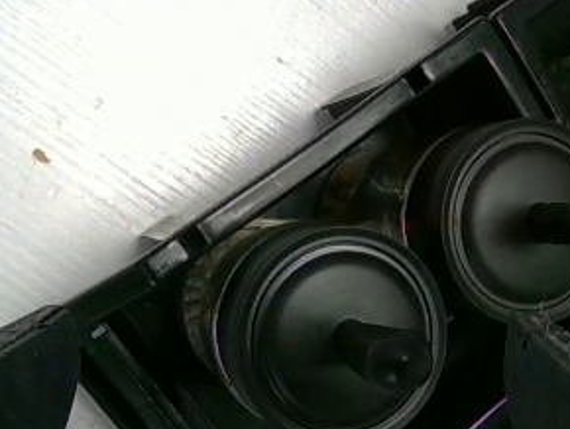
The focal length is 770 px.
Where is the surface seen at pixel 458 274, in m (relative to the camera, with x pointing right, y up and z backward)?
(0.050, -0.017, -0.218)

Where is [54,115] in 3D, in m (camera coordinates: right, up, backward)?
(-0.086, 0.037, -0.293)

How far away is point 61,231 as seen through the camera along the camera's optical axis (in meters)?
0.29

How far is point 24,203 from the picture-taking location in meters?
0.29

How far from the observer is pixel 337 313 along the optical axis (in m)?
0.21

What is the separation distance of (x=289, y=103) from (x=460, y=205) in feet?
0.39

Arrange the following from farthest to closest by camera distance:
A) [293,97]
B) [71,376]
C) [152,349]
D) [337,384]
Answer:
[293,97] → [152,349] → [337,384] → [71,376]

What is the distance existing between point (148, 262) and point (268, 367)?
0.173 feet

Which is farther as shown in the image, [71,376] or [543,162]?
[543,162]

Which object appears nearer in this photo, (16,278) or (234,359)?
(234,359)

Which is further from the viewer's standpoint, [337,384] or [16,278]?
[16,278]

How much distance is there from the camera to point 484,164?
8.62 inches

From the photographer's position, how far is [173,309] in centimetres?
28.5

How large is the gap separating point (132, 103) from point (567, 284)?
0.568 feet

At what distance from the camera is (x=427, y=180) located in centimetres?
22.7

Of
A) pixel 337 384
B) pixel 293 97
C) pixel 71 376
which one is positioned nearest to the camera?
pixel 71 376

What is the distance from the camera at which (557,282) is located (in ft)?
0.73

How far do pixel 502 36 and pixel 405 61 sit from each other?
0.240ft

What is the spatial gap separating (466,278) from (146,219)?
0.14 meters

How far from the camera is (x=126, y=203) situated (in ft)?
0.98

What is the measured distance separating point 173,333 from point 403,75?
0.13 m

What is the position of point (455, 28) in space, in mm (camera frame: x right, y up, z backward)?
(75, 81, -338)

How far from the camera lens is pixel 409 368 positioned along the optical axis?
0.18m
